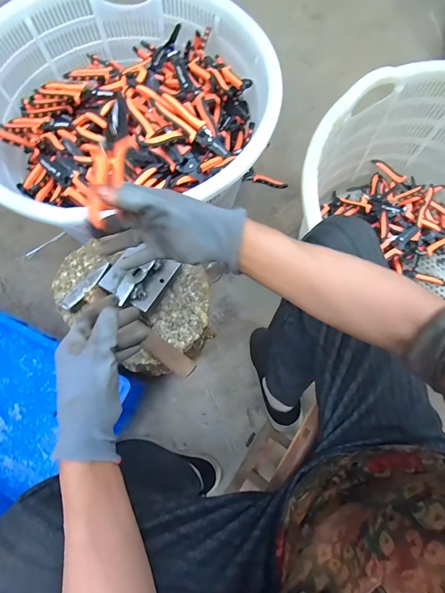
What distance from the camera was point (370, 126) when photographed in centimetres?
70.6

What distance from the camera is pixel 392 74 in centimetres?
60.5

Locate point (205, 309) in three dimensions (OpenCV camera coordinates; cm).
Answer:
(-2.7, 2.1, 48.0)

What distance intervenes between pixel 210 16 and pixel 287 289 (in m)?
0.769

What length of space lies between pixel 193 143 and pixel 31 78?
49.9 centimetres

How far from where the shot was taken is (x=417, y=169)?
861 millimetres

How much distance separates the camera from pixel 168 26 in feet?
2.519

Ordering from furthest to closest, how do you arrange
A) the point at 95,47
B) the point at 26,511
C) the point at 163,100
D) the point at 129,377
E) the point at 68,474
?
the point at 95,47, the point at 129,377, the point at 163,100, the point at 26,511, the point at 68,474

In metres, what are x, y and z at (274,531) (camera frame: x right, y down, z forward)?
(0.063, 0.285, 0.373)

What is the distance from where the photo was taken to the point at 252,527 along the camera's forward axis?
379 mm

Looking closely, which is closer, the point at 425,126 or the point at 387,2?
the point at 425,126

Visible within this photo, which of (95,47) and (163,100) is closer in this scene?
(163,100)

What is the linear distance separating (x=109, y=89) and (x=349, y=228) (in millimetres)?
578

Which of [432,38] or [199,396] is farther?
[432,38]

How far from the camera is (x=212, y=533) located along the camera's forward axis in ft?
1.161

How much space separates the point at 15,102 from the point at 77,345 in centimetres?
75.2

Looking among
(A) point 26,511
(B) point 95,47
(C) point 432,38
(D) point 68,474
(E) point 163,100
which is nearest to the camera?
(D) point 68,474

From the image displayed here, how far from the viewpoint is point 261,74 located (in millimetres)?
646

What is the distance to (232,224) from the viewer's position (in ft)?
0.897

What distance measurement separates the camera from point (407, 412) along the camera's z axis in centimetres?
40.4

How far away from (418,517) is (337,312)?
15.9 cm

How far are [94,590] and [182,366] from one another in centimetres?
23.3

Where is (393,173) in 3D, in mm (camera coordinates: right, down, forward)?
(464, -334, 837)
